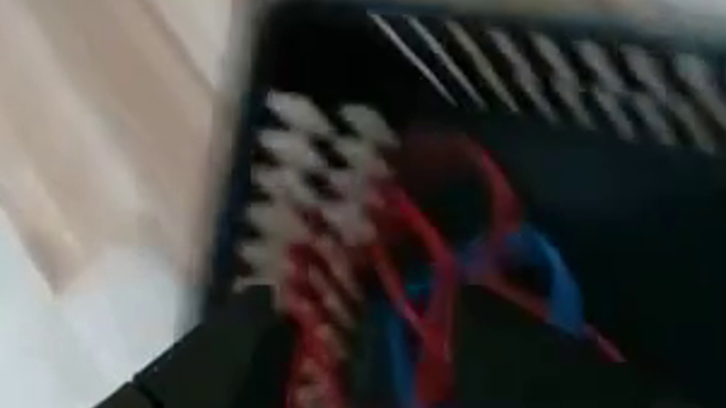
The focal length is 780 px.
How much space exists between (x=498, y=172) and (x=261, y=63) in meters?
0.06

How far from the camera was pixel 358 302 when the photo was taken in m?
0.17

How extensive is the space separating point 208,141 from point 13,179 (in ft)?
0.23

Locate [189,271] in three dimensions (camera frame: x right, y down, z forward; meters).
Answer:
(-0.046, 0.018, 0.202)

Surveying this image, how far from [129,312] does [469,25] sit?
132 millimetres

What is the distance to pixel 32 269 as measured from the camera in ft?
0.73

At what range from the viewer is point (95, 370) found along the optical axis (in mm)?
215

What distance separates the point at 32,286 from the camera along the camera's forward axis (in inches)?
8.78

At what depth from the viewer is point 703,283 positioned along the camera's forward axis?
0.15 meters

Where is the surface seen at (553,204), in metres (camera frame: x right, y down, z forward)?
(0.038, 0.000, 0.162)

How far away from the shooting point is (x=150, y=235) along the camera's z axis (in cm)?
20.6

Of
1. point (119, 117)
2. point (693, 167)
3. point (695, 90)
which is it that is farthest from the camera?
point (119, 117)

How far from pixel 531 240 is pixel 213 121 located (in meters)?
0.09

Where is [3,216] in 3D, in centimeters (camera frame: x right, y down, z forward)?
(-10.8, 0.4, 22.6)

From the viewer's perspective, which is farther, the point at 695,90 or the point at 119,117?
the point at 119,117

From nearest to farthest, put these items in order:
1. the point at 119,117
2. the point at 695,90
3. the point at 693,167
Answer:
the point at 695,90 < the point at 693,167 < the point at 119,117

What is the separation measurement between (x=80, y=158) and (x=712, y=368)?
16.3 centimetres

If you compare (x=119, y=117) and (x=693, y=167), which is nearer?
(x=693, y=167)

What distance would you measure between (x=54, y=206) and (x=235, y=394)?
0.17 metres

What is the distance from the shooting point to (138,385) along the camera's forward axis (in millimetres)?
72

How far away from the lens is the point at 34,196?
221 mm

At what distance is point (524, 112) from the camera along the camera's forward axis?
161 mm

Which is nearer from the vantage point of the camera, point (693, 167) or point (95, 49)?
point (693, 167)
